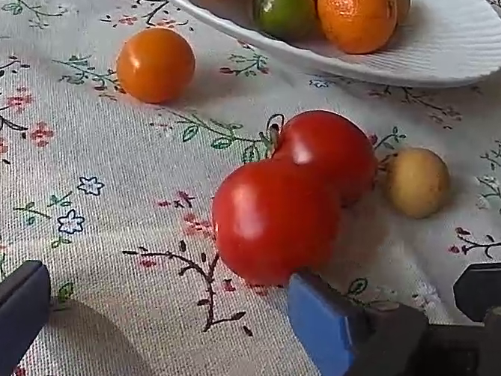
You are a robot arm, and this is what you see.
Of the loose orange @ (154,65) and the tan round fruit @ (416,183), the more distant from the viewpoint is the loose orange.
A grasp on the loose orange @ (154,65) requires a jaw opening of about 1.2 inches.
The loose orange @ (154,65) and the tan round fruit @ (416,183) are 4.2 inches apart.
